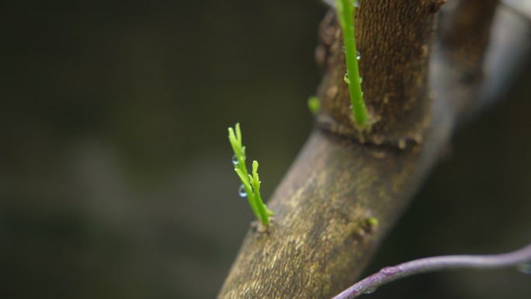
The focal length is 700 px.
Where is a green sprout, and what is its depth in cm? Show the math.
Location: (248, 179)
Edge pixels: (230, 127), (265, 226)
Span in the image = √((265 − 230)² + (226 − 127)²) = 105 px
Physical span ≈ 2.5 cm
Depth = focal length × physical span / span in the image = 700 × 2.5 / 105 = 16.7 cm
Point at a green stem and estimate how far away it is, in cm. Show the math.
Location: (258, 195)
Edge pixels: (252, 161), (266, 226)
Span in the image = √((266 − 252)² + (226 − 161)²) = 66 px
Physical span ≈ 1.6 cm
Depth = focal length × physical span / span in the image = 700 × 1.6 / 66 = 17.0 cm
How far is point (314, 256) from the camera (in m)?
0.18
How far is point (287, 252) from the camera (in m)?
0.18
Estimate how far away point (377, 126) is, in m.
0.19
